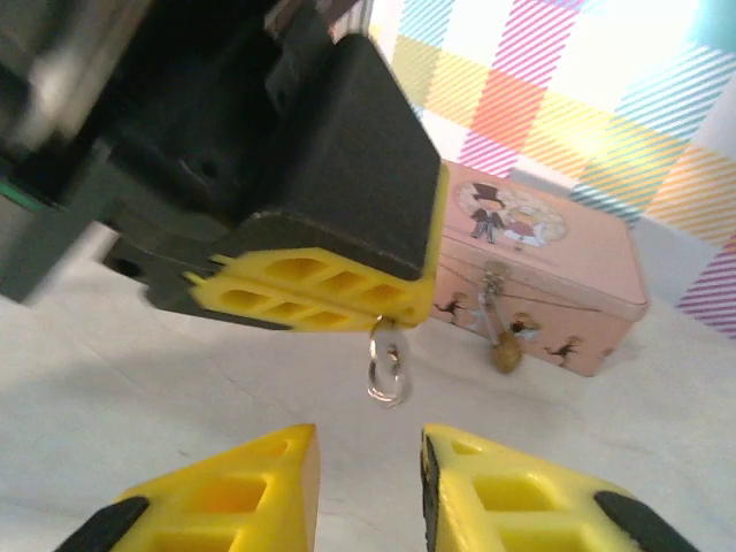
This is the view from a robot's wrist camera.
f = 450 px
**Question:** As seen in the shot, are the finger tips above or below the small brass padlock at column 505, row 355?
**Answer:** below

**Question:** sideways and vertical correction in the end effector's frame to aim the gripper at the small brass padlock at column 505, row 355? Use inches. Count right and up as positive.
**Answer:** [4.6, -6.0]

